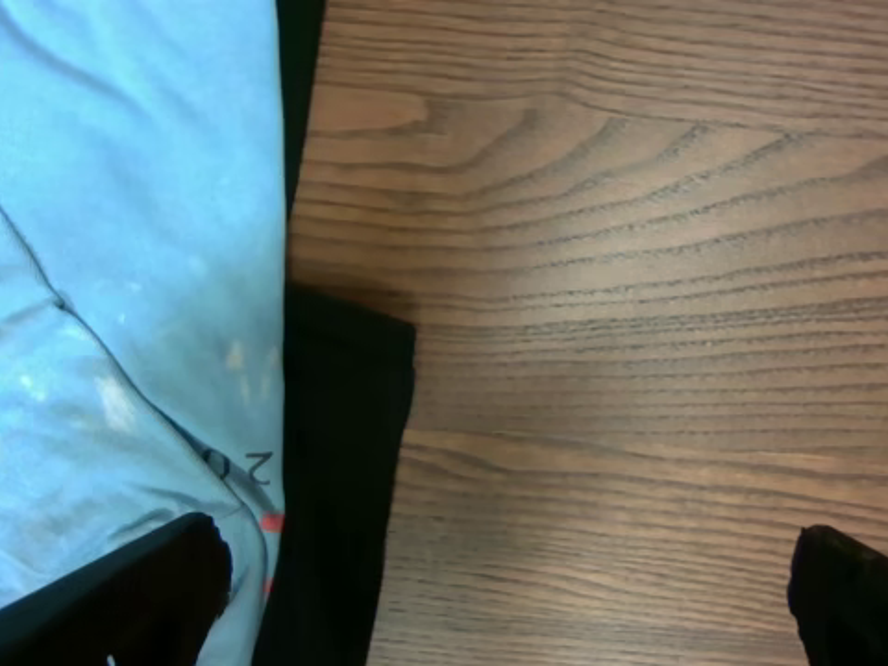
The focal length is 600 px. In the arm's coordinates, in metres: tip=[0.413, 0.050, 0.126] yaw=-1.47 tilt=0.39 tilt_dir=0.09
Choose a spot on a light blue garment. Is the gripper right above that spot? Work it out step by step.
Light blue garment: pixel (102, 191)
Spot straight below the gripper: (503, 400)
Gap right in the picture ≈ -0.139 m
Gap up in the picture ≈ 0.074 m
Picture right, in the arm's axes = (cos(yaw), sin(yaw)) = (cos(-1.47), sin(-1.47)) = (0.101, -0.995)
Picture up, in the arm's axes = (-sin(yaw), cos(yaw)) = (0.995, 0.101)
Move = gap right × picture right + gap up × picture up = -0.139 × (0.101, -0.995) + 0.074 × (0.995, 0.101) = (0.060, 0.146) m
Goal = tip + move = (0.413, 0.050) + (0.060, 0.146) = (0.473, 0.196) m
Distance to move = √(0.060² + 0.146²) = 0.158 m
Lined up (within 0.02 m)? 0.158 ≥ 0.02, so no
